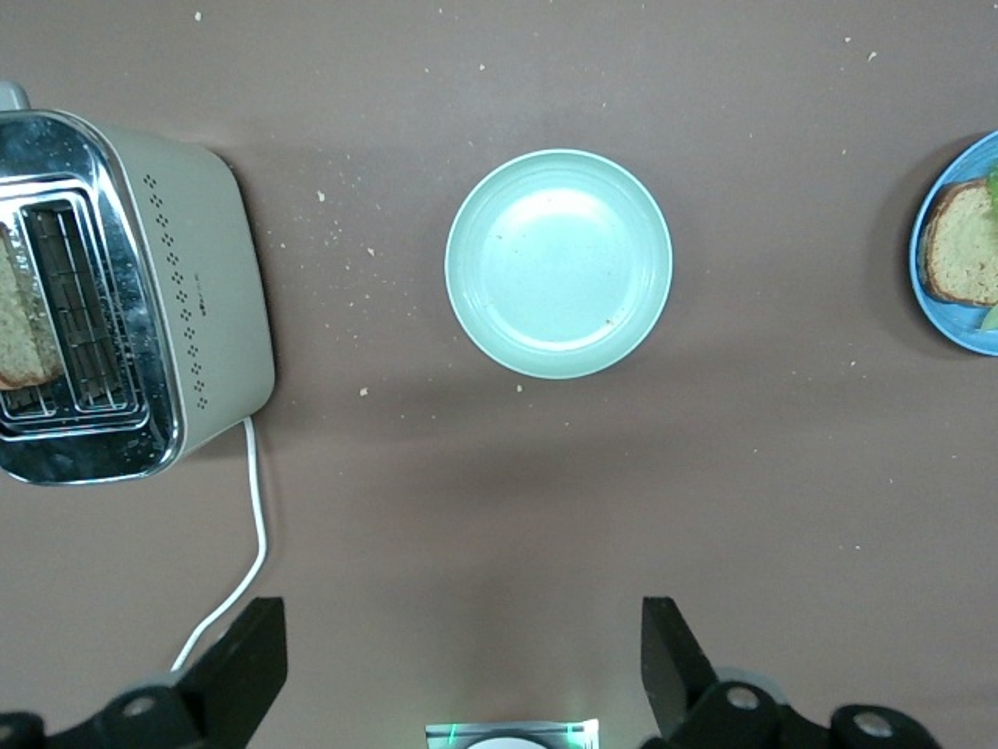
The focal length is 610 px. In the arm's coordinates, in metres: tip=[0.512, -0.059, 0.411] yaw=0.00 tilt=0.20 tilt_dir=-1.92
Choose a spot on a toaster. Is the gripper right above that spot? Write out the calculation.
Toaster: pixel (127, 230)
Spot straight below the gripper: (522, 328)
Gap right in the image ≈ -0.246 m
Gap up in the image ≈ 0.097 m
Image right, in the arm's axes = (cos(yaw), sin(yaw)) = (cos(0.00), sin(0.00)) = (1.000, 0.000)
Image up, in the arm's axes = (-sin(yaw), cos(yaw)) = (0.000, 1.000)
Move = gap right × image right + gap up × image up = -0.246 × (1.000, 0.000) + 0.097 × (0.000, 1.000) = (-0.246, 0.097) m
Goal = tip + move = (0.512, -0.059) + (-0.246, 0.097) = (0.266, 0.038) m
Length of the move = √((-0.246)² + 0.097²) = 0.264 m
Lined up (within 0.02 m)? 0.264 ≥ 0.02, so no
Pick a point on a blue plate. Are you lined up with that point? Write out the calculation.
Blue plate: pixel (559, 245)
Spot straight below the gripper: (522, 328)
Gap right in the image ≈ 0.033 m
Gap up in the image ≈ 0.074 m
Image right, in the arm's axes = (cos(yaw), sin(yaw)) = (cos(0.00), sin(0.00)) = (1.000, 0.000)
Image up, in the arm's axes = (-sin(yaw), cos(yaw)) = (0.000, 1.000)
Move = gap right × image right + gap up × image up = 0.033 × (1.000, 0.000) + 0.074 × (0.000, 1.000) = (0.033, 0.074) m
Goal = tip + move = (0.512, -0.059) + (0.033, 0.074) = (0.545, 0.015) m
Length of the move = √(0.033² + 0.074²) = 0.081 m
Lined up (within 0.02 m)? 0.081 ≥ 0.02, so no
